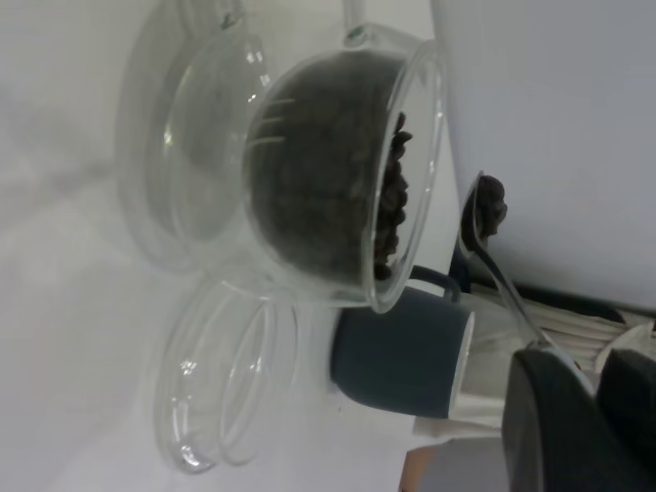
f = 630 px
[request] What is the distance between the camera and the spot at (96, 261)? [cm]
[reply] 19.6 cm.
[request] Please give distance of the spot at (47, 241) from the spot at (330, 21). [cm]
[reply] 21.3 cm.
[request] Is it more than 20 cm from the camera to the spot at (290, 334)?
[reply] Yep.
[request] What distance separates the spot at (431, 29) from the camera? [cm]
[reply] 57.2 cm.
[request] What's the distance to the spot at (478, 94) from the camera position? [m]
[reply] 0.722 m.
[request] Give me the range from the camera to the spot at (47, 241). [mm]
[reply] 175 mm.
